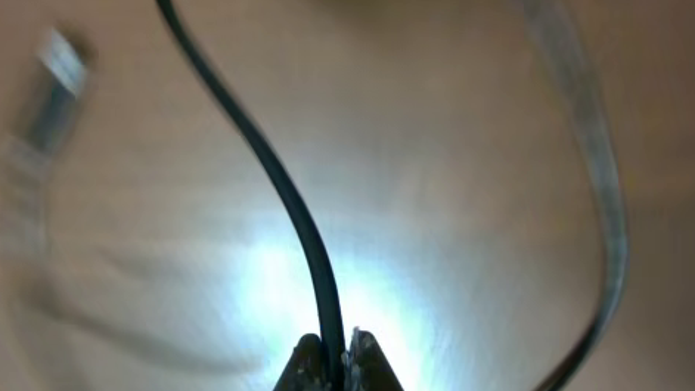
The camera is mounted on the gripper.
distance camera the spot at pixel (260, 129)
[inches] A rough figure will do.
Roughly 7 inches.

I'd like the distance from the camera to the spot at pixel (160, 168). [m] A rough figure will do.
Its depth is about 0.19 metres.

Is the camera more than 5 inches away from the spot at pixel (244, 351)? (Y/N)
Y

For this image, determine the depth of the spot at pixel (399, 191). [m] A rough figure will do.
The camera is 0.19 metres from the spot at pixel (399, 191).

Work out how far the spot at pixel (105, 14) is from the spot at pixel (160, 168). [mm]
58 millimetres

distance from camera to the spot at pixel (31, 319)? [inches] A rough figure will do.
Its depth is about 8 inches.

